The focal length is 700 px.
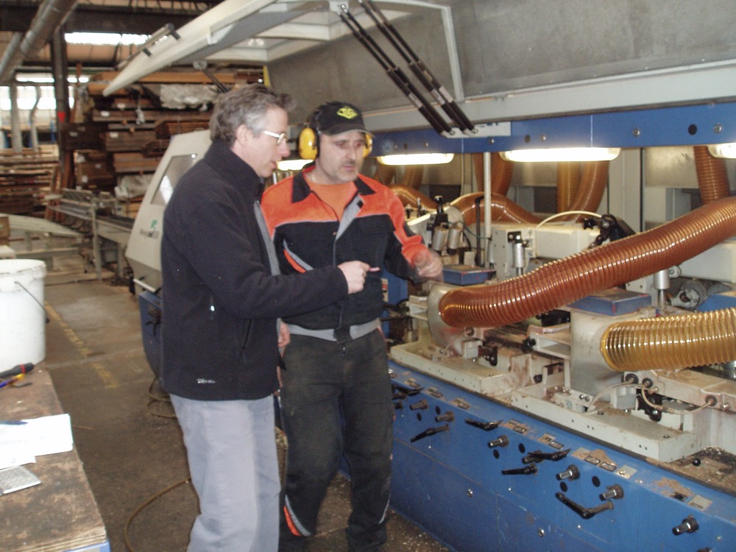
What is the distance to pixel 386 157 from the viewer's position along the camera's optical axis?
133 inches

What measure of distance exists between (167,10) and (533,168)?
7029mm

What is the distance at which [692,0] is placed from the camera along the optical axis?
164 cm

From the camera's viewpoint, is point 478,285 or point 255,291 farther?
point 478,285

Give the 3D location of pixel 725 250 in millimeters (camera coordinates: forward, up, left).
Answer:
(2143, 78, -1099)

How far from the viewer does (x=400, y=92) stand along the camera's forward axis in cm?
295

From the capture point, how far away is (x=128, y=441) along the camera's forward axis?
3967 mm

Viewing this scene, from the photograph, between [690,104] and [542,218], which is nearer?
[690,104]

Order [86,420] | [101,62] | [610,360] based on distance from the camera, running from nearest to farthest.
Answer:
1. [610,360]
2. [86,420]
3. [101,62]

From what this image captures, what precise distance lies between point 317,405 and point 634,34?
147 centimetres

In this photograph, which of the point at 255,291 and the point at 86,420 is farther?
the point at 86,420

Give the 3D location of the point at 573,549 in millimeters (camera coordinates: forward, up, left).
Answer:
(2078, -816, -614)

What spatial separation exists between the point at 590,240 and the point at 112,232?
6.39 m

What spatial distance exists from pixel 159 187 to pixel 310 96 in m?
2.07

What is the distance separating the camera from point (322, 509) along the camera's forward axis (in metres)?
3.06

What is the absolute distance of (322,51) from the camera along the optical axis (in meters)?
3.22

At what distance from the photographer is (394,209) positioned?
8.21 ft

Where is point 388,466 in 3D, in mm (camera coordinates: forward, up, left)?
(2451, -672, -74)

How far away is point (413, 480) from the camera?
278cm

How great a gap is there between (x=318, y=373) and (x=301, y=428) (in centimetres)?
20

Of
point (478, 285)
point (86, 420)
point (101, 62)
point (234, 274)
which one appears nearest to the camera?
point (234, 274)

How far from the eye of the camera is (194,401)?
1757mm

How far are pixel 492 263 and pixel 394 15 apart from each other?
1035 millimetres
